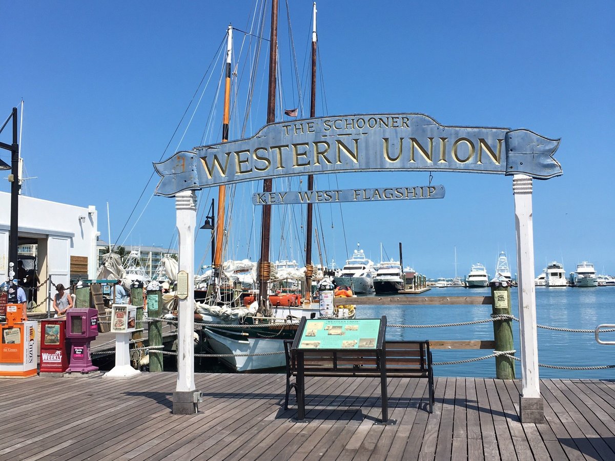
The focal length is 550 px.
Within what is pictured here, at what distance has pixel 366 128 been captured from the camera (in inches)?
278

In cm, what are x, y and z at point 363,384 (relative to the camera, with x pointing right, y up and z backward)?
(89, -247, -877)

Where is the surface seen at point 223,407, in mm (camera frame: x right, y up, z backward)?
(-1133, -2387, -7379)

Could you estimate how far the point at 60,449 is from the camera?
5688 millimetres

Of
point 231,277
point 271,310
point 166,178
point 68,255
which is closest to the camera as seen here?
point 166,178

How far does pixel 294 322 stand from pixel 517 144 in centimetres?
834

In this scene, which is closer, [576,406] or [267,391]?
[576,406]

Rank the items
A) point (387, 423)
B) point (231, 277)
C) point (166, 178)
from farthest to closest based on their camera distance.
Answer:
1. point (231, 277)
2. point (166, 178)
3. point (387, 423)

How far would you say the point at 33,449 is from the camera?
566 cm

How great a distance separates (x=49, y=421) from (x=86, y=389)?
7.07 feet

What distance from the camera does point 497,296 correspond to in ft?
29.5

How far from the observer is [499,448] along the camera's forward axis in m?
5.42

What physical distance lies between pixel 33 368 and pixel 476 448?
827 centimetres

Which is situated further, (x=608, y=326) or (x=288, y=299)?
(x=288, y=299)

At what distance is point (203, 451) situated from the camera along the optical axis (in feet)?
18.2

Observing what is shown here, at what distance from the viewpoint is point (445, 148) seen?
6.86 m

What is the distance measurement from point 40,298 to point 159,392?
1628cm

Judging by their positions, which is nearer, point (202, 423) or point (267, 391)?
point (202, 423)

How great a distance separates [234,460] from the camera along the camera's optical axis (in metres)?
5.23

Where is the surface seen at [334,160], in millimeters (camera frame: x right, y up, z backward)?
(350, 909, -7137)

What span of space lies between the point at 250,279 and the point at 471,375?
2887cm

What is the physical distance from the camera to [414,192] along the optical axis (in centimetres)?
703

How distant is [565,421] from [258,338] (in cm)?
1065
